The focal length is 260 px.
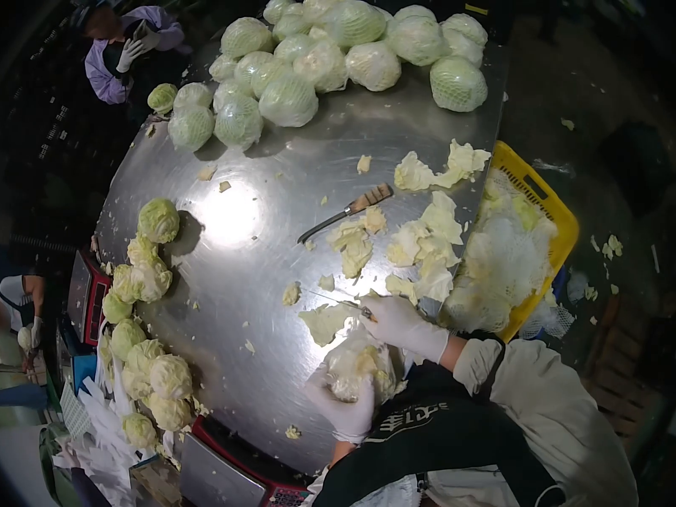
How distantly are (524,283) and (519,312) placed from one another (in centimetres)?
8.9

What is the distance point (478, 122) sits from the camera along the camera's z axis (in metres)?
0.490

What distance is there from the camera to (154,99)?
0.611m

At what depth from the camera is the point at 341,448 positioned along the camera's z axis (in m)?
0.303

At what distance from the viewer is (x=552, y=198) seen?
0.610 metres

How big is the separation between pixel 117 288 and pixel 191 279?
0.228 metres

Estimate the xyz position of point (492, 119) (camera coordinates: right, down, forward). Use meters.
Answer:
(0.359, -0.318, 0.471)

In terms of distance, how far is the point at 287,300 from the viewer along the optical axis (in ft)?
1.606

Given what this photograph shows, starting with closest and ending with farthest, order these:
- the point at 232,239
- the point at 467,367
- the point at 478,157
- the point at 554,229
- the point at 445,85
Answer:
the point at 467,367
the point at 445,85
the point at 478,157
the point at 232,239
the point at 554,229

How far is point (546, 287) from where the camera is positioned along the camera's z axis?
0.580m

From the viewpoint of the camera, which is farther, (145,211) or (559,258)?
(559,258)

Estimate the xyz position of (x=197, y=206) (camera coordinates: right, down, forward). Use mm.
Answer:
(-363, -124, 596)

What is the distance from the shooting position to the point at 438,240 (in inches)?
17.57

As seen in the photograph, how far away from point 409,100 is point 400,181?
246 mm

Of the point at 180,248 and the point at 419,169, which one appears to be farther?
the point at 180,248

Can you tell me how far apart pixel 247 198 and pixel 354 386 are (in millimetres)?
452

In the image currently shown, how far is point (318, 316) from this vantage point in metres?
0.475

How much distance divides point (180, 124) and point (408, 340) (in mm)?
715

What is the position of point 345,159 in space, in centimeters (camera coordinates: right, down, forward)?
(1.4, -19.9, 52.5)

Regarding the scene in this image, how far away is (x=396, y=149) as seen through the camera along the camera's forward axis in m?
0.500

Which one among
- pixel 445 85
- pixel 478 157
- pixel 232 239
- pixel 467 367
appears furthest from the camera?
pixel 232 239

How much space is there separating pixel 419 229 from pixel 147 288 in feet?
1.974

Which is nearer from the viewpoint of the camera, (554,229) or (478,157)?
(478,157)
